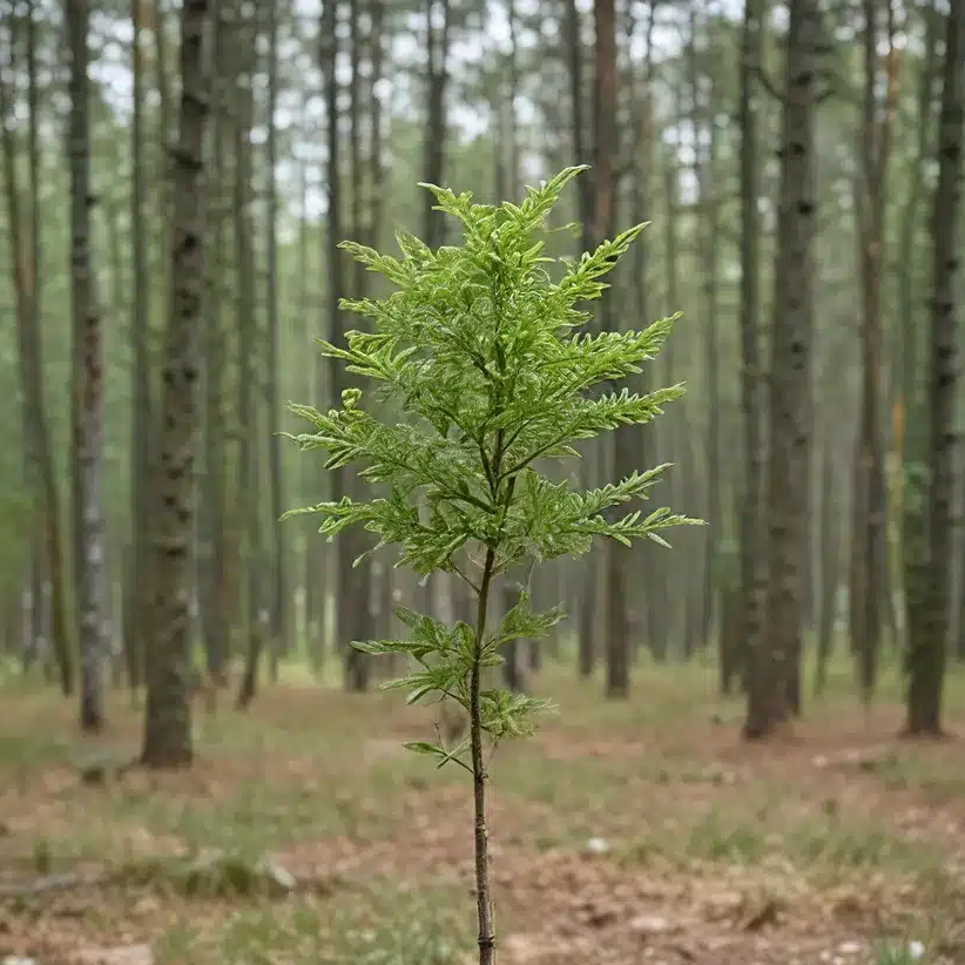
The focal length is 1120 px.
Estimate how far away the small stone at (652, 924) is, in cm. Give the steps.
Edge pixels: (629, 924), (676, 925)
True size ≈ 24.4 cm
Size in the image = √((676 − 629)² + (925 − 924)²) = 47 px
Distance = focal length × true size ÷ size in the image = 1120 × 24.4 ÷ 47 = 581.4 cm
